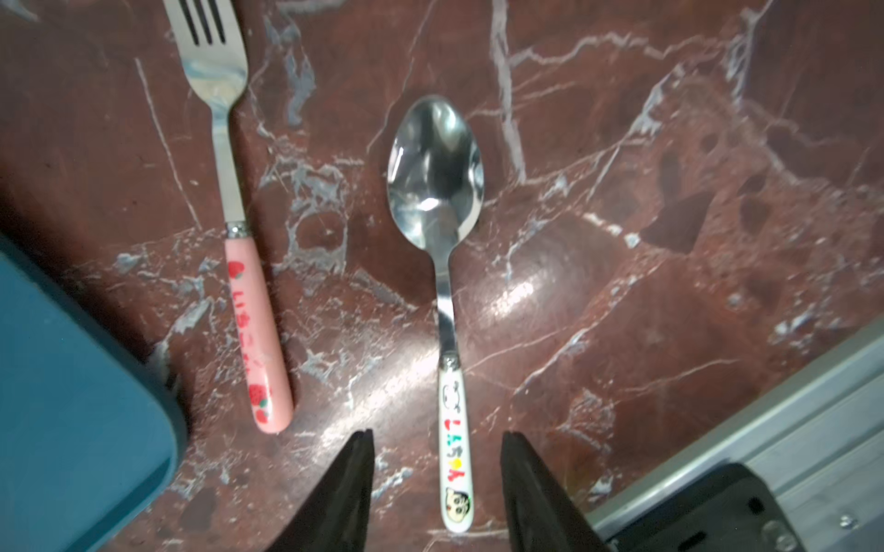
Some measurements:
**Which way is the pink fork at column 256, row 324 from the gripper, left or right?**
Looks like left.

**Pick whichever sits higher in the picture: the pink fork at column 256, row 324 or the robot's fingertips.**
In the picture, the pink fork at column 256, row 324 appears higher than the robot's fingertips.

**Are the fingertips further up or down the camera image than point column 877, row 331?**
In the camera image, the fingertips appear further down.

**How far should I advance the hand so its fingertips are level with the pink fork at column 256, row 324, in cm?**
The pink fork at column 256, row 324: 4cm.

